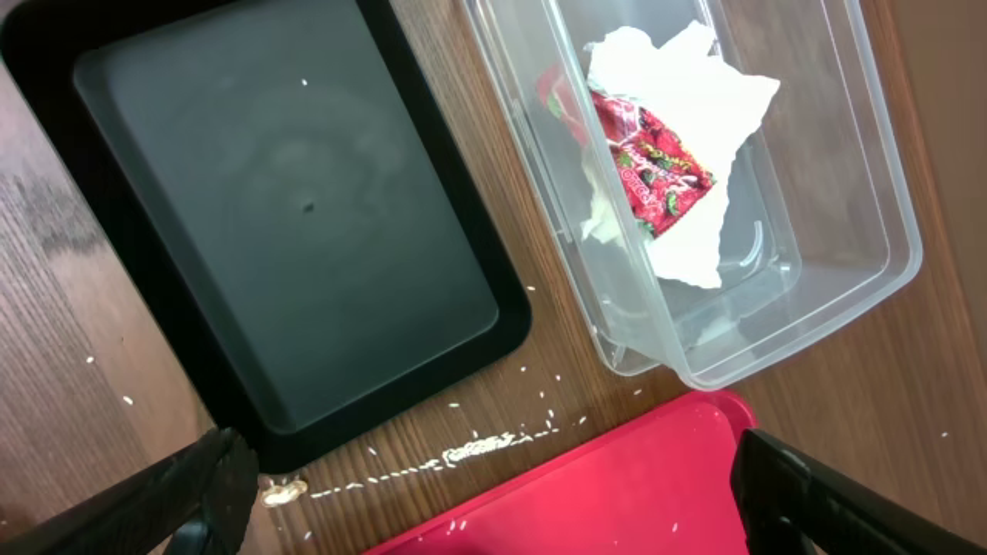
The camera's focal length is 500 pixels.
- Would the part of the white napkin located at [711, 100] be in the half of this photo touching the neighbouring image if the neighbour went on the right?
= yes
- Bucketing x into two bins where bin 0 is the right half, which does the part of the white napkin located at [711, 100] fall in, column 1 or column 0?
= column 0
